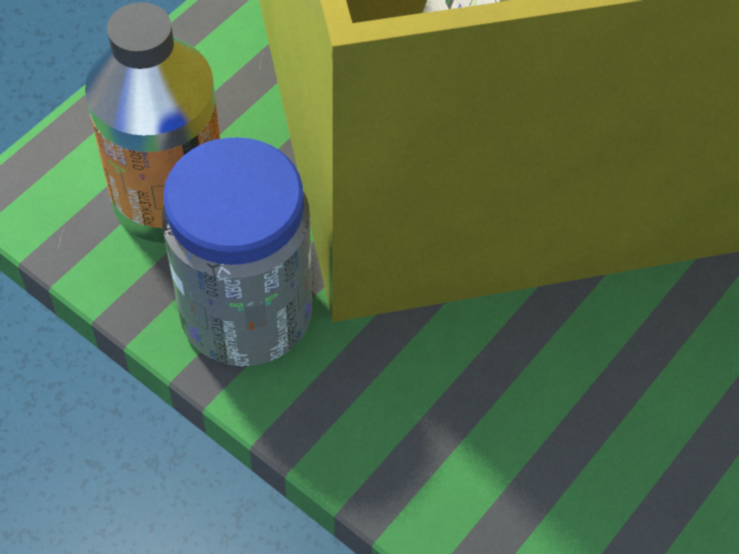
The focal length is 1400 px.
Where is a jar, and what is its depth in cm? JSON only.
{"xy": [239, 250], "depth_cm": 62.7}
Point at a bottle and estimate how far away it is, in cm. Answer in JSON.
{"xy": [147, 112], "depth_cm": 67.2}
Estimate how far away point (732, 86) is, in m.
0.630
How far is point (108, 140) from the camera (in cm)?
69.2
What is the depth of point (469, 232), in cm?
68.8
